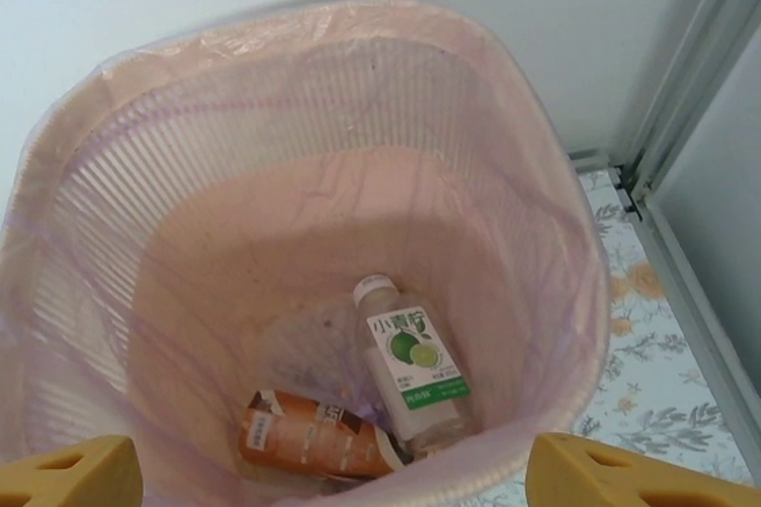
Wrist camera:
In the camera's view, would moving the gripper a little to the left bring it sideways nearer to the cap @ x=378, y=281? No
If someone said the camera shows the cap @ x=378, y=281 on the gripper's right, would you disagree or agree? Agree
